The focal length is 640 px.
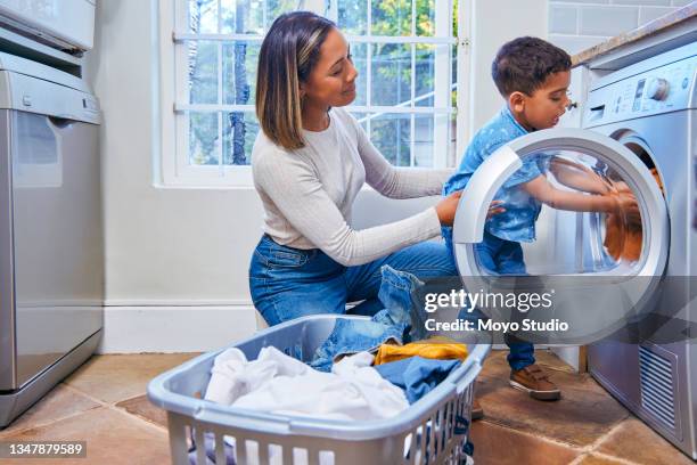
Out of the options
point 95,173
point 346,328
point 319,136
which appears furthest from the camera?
point 95,173

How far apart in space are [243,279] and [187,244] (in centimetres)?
23

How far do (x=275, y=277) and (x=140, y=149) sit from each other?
34.2 inches

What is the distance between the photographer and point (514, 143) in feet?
4.64

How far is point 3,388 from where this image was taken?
1579 mm

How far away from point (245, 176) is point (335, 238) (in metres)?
0.95

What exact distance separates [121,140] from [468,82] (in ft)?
4.12

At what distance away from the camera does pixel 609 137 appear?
5.07 feet

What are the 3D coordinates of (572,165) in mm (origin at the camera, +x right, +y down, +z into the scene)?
(525, -156, 1489)

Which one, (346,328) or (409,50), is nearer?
(346,328)

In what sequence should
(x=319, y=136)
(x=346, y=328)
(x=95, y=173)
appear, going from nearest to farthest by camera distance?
(x=346, y=328), (x=319, y=136), (x=95, y=173)

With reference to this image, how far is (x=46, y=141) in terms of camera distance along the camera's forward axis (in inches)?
69.7

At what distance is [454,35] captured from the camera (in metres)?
2.37

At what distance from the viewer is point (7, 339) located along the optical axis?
1574 mm

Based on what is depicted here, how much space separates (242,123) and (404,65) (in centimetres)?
65

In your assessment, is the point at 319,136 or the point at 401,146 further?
the point at 401,146

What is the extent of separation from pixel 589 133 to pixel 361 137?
2.25 feet

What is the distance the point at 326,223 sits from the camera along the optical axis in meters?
1.50

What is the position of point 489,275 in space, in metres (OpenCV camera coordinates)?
(0.34, 0.10, 1.51)

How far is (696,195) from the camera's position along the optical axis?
52.6 inches

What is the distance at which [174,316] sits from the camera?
7.38 ft

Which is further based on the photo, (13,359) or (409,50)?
(409,50)

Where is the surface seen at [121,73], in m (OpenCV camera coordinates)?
(-0.78, -0.55, 2.19)
